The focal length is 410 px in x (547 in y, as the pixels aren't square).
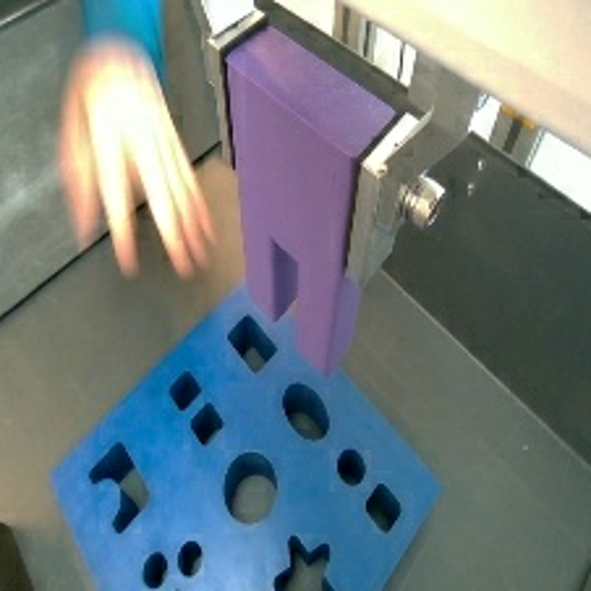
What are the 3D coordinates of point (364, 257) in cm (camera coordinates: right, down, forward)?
(2.1, -0.9, 12.4)

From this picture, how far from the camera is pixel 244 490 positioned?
368 mm

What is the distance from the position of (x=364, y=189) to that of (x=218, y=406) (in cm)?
27.8

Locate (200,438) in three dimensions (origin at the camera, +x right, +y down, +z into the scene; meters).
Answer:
(-0.087, 0.098, 0.372)

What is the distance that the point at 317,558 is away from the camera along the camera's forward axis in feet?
1.081

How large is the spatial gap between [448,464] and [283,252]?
0.291m

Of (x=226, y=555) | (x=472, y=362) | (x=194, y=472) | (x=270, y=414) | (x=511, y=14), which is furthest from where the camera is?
(x=472, y=362)

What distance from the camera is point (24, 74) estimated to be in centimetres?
45.8

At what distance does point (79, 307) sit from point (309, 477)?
0.305 m

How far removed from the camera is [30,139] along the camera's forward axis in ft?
1.513

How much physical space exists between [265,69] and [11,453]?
41.1 centimetres

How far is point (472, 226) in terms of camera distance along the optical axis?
14.60 inches

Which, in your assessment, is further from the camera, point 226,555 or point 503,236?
point 503,236

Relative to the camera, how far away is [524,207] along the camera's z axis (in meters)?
0.328

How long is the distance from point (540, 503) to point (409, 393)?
130mm

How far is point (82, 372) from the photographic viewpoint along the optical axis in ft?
1.387

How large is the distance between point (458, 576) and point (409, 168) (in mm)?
329

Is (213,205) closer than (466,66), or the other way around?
(466,66)

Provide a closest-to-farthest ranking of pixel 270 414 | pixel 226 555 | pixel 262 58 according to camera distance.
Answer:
pixel 262 58 → pixel 226 555 → pixel 270 414

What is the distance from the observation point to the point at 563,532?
361mm

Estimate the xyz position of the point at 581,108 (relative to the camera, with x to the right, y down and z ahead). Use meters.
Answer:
(0.043, -0.021, 0.061)

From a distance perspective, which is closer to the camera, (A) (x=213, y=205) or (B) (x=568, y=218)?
(B) (x=568, y=218)

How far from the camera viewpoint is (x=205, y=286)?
0.470 metres
